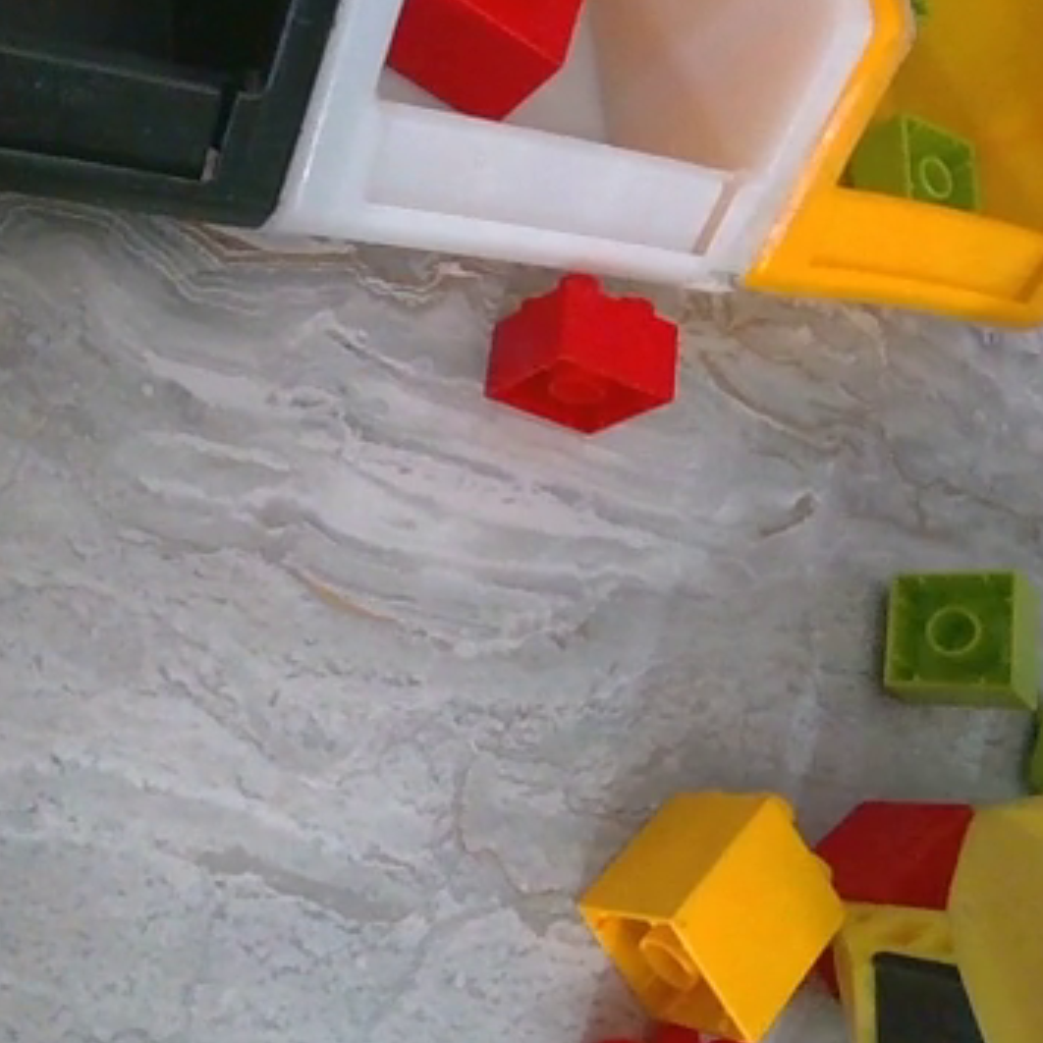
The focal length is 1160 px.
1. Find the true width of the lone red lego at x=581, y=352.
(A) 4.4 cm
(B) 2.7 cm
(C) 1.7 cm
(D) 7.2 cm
A
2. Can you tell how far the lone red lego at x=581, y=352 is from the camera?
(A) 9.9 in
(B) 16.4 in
A
